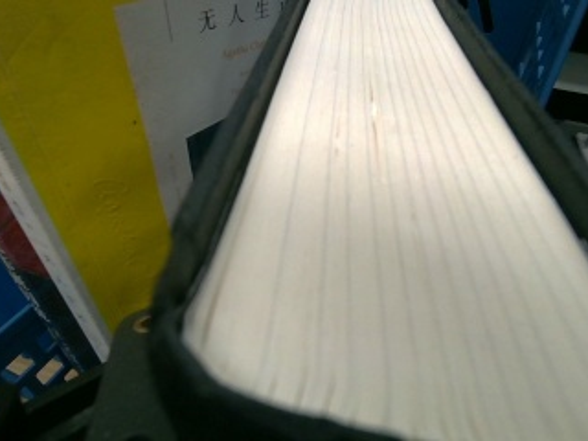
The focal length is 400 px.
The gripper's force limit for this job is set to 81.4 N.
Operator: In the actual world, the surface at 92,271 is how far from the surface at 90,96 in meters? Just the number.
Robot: 0.059
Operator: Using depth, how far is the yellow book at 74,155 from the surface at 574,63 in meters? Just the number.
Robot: 2.029
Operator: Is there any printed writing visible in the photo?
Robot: Yes, some printed characters can be seen.
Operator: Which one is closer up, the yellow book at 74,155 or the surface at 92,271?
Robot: yellow book at 74,155
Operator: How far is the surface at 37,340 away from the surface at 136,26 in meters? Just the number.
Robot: 0.150
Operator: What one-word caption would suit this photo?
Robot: Books
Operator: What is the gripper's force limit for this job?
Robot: 81.4 N
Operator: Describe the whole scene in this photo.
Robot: A thick book with a dark cover fills much of the view, with its pale page edges facing the camera. Behind it on the left is a yellow and white cover with printed Chinese characters. Parts of blue plastic with openings appear near the lower left and upper right.
